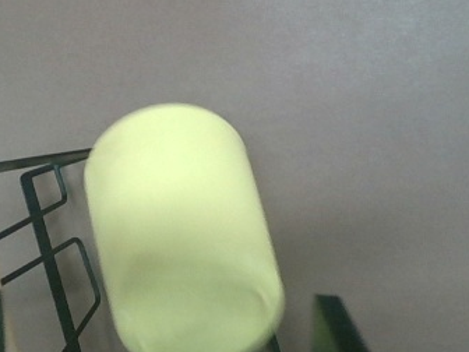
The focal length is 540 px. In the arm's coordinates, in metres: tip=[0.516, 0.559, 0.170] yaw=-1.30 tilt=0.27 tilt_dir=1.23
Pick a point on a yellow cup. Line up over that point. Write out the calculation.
Yellow cup: at (183, 235)
Spot straight below the gripper: (185, 282)
Offset right in the picture ≈ -0.001 m
Offset up in the picture ≈ 0.017 m
Picture right, in the arm's axes = (cos(yaw), sin(yaw)) = (cos(-1.30), sin(-1.30)) = (0.267, -0.964)
Picture up, in the arm's axes = (-sin(yaw), cos(yaw)) = (0.964, 0.267)
Move = offset right * picture right + offset up * picture up = -0.001 * (0.267, -0.964) + 0.017 * (0.964, 0.267) = (0.016, 0.006) m
Goal = tip + move = (0.516, 0.559) + (0.016, 0.006) = (0.532, 0.565) m
Distance to move = sqrt(0.016^2 + 0.006^2) = 0.017 m
Lined up before the move (within 0.02 m)? 0.017 < 0.02, so yes
